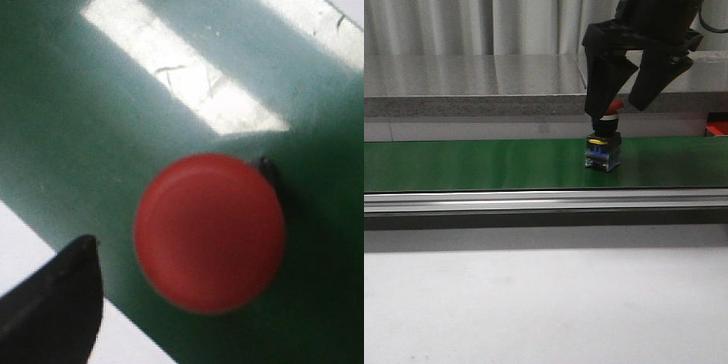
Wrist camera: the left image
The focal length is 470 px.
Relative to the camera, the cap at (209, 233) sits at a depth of 108 mm.
